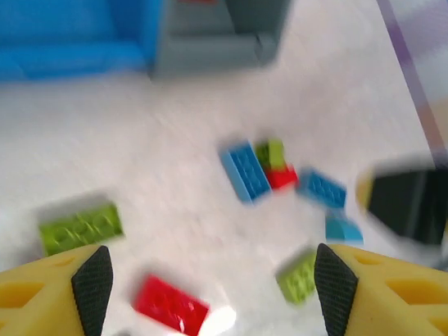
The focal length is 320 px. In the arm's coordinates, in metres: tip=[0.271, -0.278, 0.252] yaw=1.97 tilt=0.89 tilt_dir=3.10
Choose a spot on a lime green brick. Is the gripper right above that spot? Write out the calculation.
Lime green brick: pixel (94, 225)
Going straight down, the gripper lands at: (91, 252)
Gap right in the image ≈ -0.003 m
Gap up in the image ≈ 0.022 m
Image right, in the arm's axes = (cos(yaw), sin(yaw)) = (cos(1.97), sin(1.97)) = (-0.389, 0.921)
Image up, in the arm's axes = (-sin(yaw), cos(yaw)) = (-0.921, -0.389)
Move = gap right * image right + gap up * image up = -0.003 * (-0.389, 0.921) + 0.022 * (-0.921, -0.389) = (-0.019, -0.011) m
Goal = tip + move = (0.271, -0.278) + (-0.019, -0.011) = (0.252, -0.289) m
Length of the move = sqrt((-0.019)^2 + (-0.011)^2) = 0.022 m
Lined up (within 0.02 m)? 0.022 >= 0.02, so no
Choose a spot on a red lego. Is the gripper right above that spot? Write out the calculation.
Red lego: pixel (160, 301)
Going straight down, the gripper lands at: (91, 252)
Gap right in the image ≈ 0.060 m
Gap up in the image ≈ -0.040 m
Image right, in the arm's axes = (cos(yaw), sin(yaw)) = (cos(1.97), sin(1.97)) = (-0.389, 0.921)
Image up, in the arm's axes = (-sin(yaw), cos(yaw)) = (-0.921, -0.389)
Move = gap right * image right + gap up * image up = 0.060 * (-0.389, 0.921) + (-0.040) * (-0.921, -0.389) = (0.014, 0.071) m
Goal = tip + move = (0.271, -0.278) + (0.014, 0.071) = (0.285, -0.207) m
Length of the move = sqrt(0.014^2 + 0.071^2) = 0.072 m
Lined up (within 0.02 m)? 0.072 >= 0.02, so no
